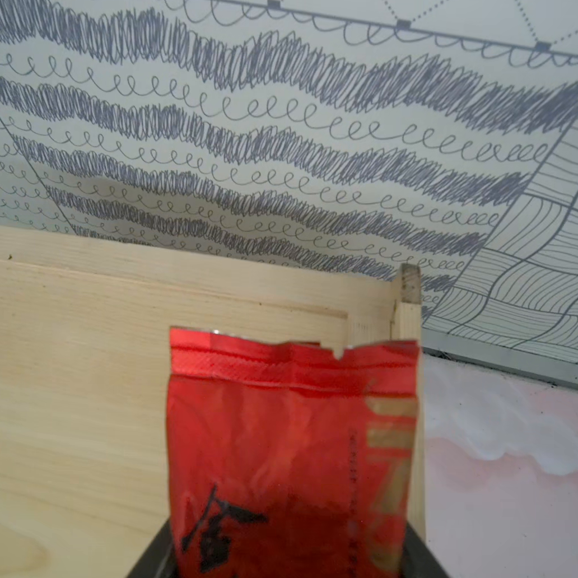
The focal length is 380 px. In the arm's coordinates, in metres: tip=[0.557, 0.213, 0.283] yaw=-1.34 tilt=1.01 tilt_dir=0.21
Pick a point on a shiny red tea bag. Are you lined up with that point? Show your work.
Shiny red tea bag: at (288, 447)
Where the gripper would land if lowered straight down: (281, 525)
Offset right in the picture ~ 0.000 m
Offset up in the picture ~ 0.008 m
Picture right, in the arm's axes = (cos(yaw), sin(yaw)) = (cos(-1.34), sin(-1.34)) = (0.229, -0.973)
Picture up, in the arm's axes = (-sin(yaw), cos(yaw)) = (0.973, 0.229)
Move = offset right * picture right + offset up * picture up = 0.000 * (0.229, -0.973) + 0.008 * (0.973, 0.229) = (0.008, 0.002) m
New position = tip + move = (0.557, 0.213) + (0.008, 0.002) = (0.565, 0.215) m
Length of the move = sqrt(0.008**2 + 0.002**2) = 0.008 m
Lined up (within 0.02 m)? 0.008 < 0.02, so yes
